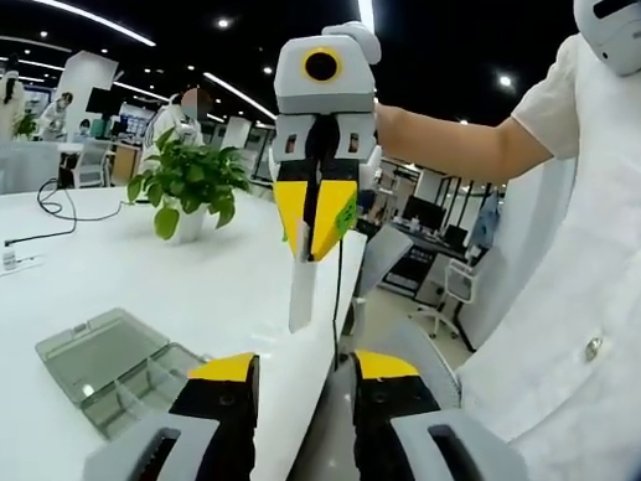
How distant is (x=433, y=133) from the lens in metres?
0.29

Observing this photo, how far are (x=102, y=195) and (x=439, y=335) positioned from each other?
276.1 cm

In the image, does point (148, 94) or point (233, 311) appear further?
point (148, 94)

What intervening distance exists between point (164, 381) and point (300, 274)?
0.903 feet

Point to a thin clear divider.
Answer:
(301, 300)

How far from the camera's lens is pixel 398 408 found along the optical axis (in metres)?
0.07

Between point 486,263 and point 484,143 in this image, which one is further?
point 486,263

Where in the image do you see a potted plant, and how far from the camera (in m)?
[189, 191], 0.625 m

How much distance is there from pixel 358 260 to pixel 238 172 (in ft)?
2.15

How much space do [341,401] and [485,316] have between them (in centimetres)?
236.1

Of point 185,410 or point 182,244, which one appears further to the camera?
point 182,244

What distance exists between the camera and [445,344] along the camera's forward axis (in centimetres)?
208.5

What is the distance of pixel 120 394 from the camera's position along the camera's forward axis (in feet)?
0.59

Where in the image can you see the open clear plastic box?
(113, 361)

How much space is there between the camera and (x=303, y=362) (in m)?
0.40

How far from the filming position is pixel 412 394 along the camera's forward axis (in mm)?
72

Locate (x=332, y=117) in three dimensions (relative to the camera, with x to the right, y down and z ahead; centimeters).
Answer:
(1.1, -9.9, 19.3)

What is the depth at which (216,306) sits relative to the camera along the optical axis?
464 millimetres

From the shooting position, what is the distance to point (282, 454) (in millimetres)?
219

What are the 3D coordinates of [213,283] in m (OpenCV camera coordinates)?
(-0.238, 0.097, 0.545)
